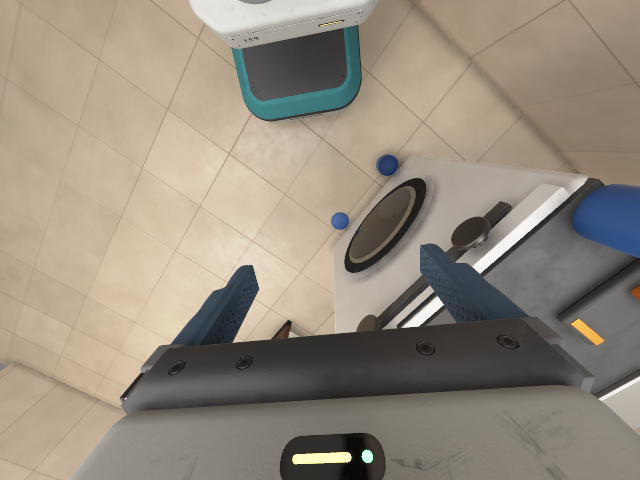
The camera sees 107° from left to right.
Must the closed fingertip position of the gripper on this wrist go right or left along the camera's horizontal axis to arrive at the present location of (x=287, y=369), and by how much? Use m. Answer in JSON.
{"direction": "left", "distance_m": 0.019}

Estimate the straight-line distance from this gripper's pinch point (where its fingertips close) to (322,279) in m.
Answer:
1.279

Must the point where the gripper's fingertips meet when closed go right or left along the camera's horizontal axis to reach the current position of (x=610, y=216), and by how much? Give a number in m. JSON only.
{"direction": "right", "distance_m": 0.370}

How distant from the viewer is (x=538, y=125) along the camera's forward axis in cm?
105.7

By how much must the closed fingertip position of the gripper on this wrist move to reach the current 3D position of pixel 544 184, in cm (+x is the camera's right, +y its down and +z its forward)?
(35.1, -10.8, 22.4)

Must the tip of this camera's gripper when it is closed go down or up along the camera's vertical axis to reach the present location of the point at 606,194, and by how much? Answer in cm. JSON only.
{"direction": "up", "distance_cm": 8.1}

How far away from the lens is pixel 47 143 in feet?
3.944

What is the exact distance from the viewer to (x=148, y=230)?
4.441 ft

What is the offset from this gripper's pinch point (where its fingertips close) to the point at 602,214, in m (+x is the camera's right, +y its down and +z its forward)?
(0.371, -0.053, 0.161)

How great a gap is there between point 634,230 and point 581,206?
0.239ft

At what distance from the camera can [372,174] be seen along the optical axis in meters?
1.191

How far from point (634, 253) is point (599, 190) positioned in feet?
0.318

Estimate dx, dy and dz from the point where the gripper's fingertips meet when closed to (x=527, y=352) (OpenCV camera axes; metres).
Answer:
(0.040, 0.009, -0.104)

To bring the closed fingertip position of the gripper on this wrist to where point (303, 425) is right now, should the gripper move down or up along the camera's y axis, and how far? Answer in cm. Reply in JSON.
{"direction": "down", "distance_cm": 2.0}

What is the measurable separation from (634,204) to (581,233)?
0.074m

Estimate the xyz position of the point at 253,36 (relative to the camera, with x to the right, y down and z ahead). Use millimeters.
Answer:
(-126, -385, 453)

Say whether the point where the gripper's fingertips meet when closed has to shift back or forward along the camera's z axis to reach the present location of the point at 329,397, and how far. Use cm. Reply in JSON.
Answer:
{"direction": "back", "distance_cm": 10.5}

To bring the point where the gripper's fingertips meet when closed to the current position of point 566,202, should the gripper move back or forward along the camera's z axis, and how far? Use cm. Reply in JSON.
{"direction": "forward", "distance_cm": 20.2}

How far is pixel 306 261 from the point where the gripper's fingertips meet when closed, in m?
1.229

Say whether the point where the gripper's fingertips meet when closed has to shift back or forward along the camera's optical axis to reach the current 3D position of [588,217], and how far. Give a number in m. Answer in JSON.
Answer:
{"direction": "forward", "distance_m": 0.178}
